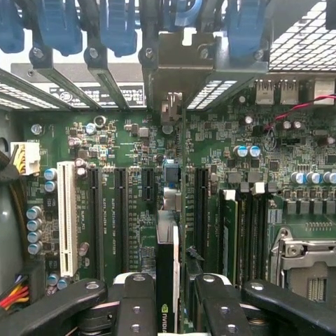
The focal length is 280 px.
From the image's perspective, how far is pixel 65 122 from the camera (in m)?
0.207

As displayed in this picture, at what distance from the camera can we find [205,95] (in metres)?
0.152

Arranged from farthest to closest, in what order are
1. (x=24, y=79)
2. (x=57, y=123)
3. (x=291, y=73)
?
(x=57, y=123)
(x=291, y=73)
(x=24, y=79)

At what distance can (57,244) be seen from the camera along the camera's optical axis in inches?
8.32

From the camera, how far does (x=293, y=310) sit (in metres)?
0.087

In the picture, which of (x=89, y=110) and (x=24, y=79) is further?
(x=89, y=110)

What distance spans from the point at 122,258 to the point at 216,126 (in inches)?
4.97

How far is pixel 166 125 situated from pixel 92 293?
0.139 m

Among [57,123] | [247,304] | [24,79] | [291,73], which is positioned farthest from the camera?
[57,123]

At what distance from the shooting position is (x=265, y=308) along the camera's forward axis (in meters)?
0.093

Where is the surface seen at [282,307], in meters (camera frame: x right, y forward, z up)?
(0.037, 0.089, -0.045)

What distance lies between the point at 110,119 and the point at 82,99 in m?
0.040

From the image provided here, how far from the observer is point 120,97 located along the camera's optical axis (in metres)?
0.163

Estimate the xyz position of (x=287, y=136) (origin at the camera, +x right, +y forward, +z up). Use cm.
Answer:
(9.2, 21.5, 2.4)

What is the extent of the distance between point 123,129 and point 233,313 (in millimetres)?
157

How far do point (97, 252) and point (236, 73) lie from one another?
168mm

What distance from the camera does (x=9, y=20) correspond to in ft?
0.284

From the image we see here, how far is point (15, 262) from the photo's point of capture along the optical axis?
0.202m

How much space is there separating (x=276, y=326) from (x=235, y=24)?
101 millimetres

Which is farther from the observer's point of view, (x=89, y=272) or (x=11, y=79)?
(x=89, y=272)

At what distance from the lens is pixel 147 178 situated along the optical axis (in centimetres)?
21.0

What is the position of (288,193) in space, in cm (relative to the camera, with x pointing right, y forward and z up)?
(9.5, 22.0, -2.0)
